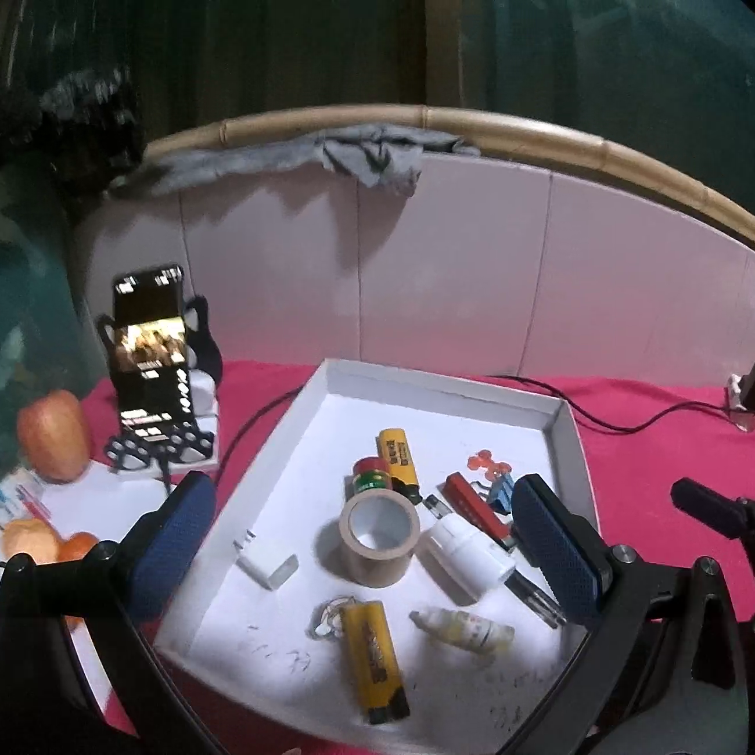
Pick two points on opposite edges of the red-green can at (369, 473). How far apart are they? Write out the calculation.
True size ≈ 2.7 cm
Edges: (352, 476), (388, 471)
Apparent size = √((388 − 352)² + (476 − 471)²) = 36 px
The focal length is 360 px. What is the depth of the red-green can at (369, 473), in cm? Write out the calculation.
Distance from the camera = focal length × true size ÷ apparent size = 360 × 2.7 ÷ 36 = 27.0 cm
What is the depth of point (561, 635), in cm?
16.6
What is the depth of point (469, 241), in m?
0.332
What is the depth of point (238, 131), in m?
0.292
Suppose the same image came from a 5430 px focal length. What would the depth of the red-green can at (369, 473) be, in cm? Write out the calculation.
Distance from the camera = focal length × true size ÷ apparent size = 5430 × 2.7 ÷ 36 = 407.3 cm
